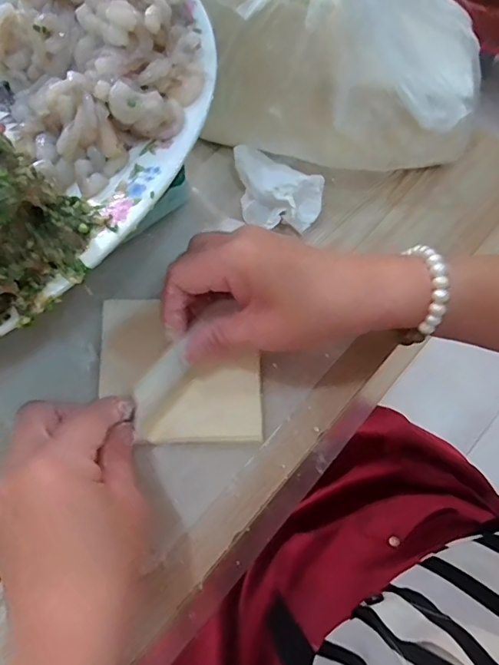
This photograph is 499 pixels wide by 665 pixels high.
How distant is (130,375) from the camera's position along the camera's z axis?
11.63 inches

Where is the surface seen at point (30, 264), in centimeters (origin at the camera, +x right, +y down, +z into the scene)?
(-9.7, -3.0, 20.9)

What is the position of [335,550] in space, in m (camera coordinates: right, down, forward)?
(0.076, 0.193, 0.419)

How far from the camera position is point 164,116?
0.796ft

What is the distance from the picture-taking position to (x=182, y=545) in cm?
27.0

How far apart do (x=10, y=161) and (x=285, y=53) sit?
173 millimetres

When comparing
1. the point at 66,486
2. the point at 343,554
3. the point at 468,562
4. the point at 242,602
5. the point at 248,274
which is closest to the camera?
the point at 66,486

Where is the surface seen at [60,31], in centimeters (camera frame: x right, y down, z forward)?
(-10.4, -16.6, 26.1)

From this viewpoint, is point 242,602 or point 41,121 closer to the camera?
point 41,121

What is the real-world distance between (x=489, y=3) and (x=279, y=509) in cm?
152.6

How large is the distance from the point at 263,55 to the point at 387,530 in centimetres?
36.7

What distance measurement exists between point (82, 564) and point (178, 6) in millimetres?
287

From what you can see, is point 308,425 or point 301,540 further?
point 301,540

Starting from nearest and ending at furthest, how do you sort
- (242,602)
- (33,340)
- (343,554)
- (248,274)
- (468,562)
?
(248,274) → (468,562) → (33,340) → (343,554) → (242,602)

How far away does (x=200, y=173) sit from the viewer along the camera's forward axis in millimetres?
365

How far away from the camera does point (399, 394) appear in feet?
3.763

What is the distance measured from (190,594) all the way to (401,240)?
10.59 inches

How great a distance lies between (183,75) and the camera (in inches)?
10.02

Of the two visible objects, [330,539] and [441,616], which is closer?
[441,616]

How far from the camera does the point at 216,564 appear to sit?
269mm

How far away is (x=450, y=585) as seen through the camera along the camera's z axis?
28.0 centimetres

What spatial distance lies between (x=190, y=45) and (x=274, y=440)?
0.231 metres

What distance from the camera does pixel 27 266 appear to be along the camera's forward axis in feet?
0.684
